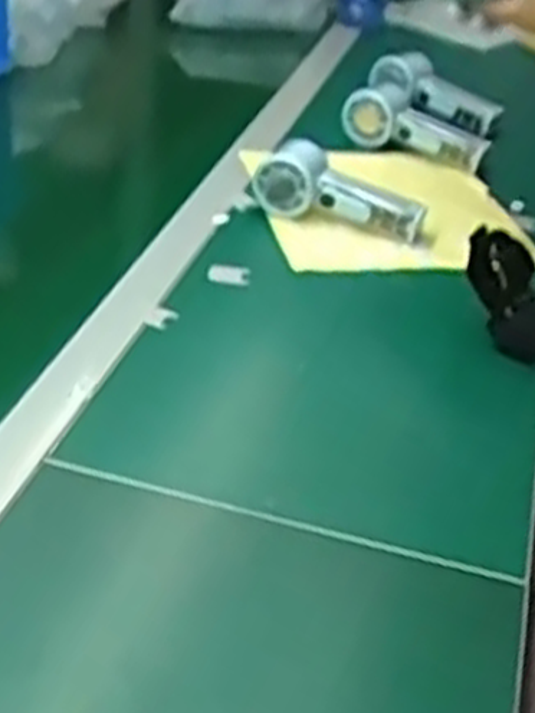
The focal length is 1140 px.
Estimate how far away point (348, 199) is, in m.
0.985
